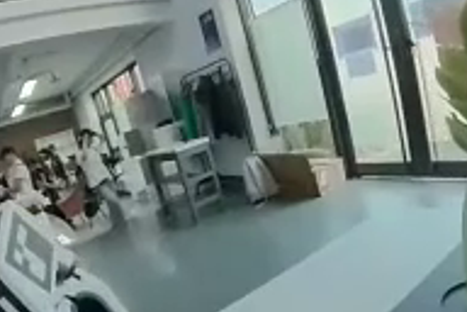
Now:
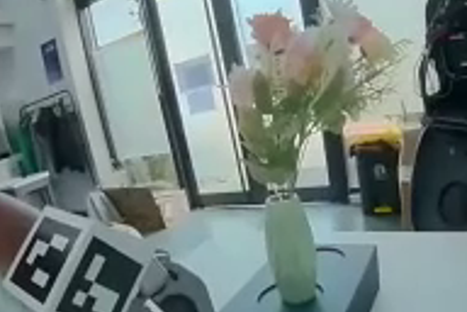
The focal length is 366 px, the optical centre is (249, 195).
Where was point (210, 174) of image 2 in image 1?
[368, 142]
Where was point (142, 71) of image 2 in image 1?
[299, 37]
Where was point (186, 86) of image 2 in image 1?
[344, 50]
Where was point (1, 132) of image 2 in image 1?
[164, 100]
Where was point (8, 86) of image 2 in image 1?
[169, 57]
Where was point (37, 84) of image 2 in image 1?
[197, 53]
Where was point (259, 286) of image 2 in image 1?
[442, 283]
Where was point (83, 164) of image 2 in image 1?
[241, 130]
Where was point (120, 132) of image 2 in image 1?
[277, 99]
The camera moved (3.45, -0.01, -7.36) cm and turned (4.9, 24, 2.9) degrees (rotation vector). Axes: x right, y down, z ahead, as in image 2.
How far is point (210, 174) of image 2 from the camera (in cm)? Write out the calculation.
Match in image 1: (368, 142)
Lens distortion: small
Without the rotation = (368, 142) rotated by (-4.9, -24, -2.9) degrees = (208, 174)
Disparity in x = 208 - 210 = -2 px, too small to triangulate
Depth: about 376.1 cm
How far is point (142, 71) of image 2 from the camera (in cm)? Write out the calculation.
Match in image 1: (299, 37)
Lens distortion: too large to triangulate
Depth: about 369.2 cm
